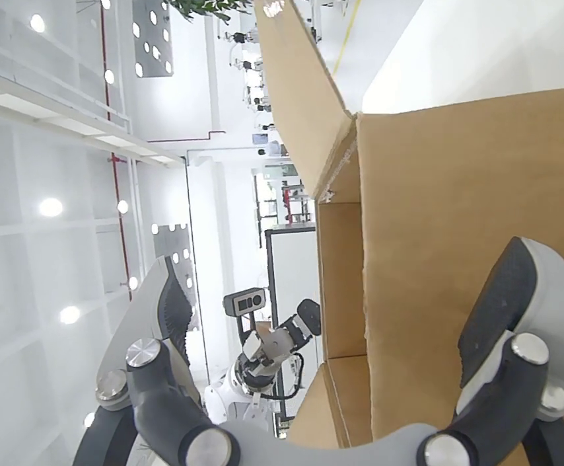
the surface at [365, 51] distance from the surface at [480, 236] - 3087 mm.
distance camera to the surface at [365, 51] - 2696 mm.
est. distance the surface at [234, 190] to the surface at [549, 174] - 6174 mm.
the surface at [480, 236] depth from viewpoint - 135 mm.
the surface at [200, 4] distance to camera - 3199 mm.
true distance the surface at [200, 4] to the surface at [506, 18] - 3788 mm.
the surface at [234, 190] vs the surface at [506, 18] depth delta - 5943 mm.
viewer distance to the surface at [502, 121] - 127 mm.
